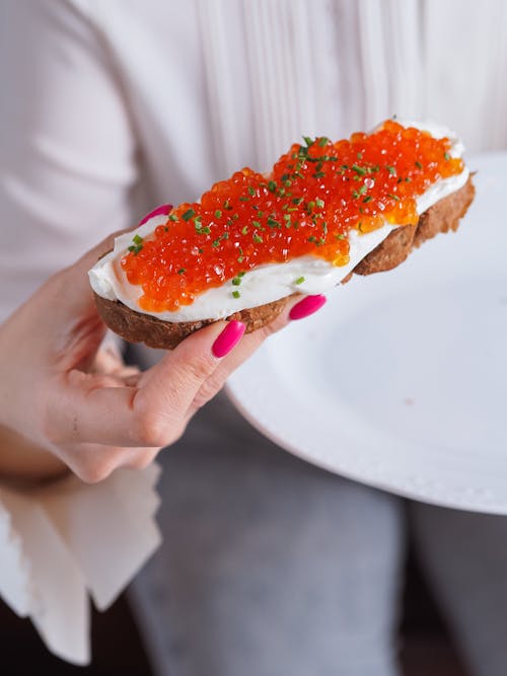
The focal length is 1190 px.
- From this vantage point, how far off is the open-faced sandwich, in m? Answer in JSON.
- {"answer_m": 0.391}
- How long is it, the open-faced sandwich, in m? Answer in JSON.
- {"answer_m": 0.130}
